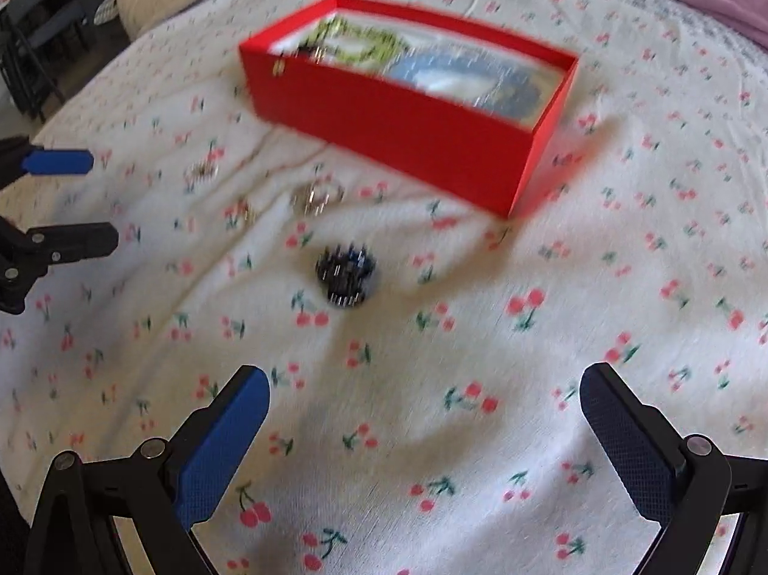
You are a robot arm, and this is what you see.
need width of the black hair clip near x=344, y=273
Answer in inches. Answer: Approximately 0.9 inches.
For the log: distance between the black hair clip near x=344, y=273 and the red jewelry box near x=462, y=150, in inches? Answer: ~2.9 inches
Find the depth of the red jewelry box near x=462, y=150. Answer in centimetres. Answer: Roughly 15.9 centimetres.
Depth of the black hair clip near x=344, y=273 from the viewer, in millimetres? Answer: Approximately 155 millimetres.
